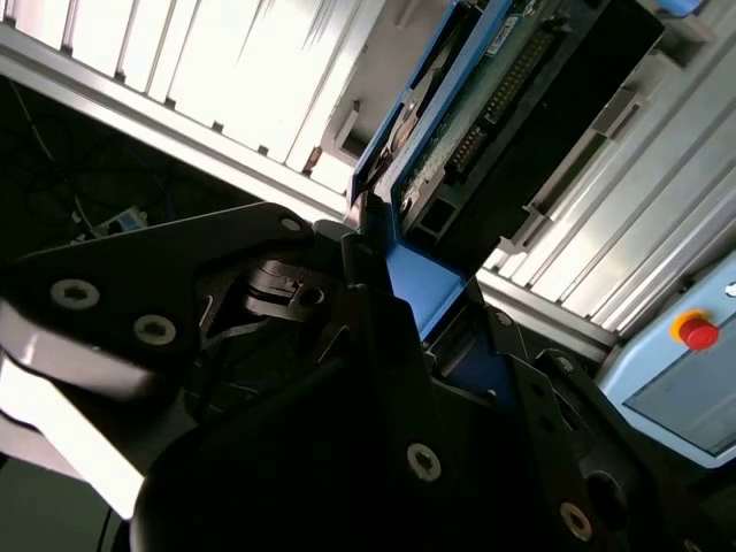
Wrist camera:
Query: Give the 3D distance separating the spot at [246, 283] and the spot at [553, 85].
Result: around 8.8 centimetres
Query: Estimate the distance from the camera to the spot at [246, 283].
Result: around 10.6 centimetres
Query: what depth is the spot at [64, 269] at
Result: around 7.0 centimetres
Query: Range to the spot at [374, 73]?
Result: around 34.2 centimetres
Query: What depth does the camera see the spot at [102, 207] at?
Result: around 127.0 centimetres
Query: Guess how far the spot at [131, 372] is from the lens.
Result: around 6.4 centimetres
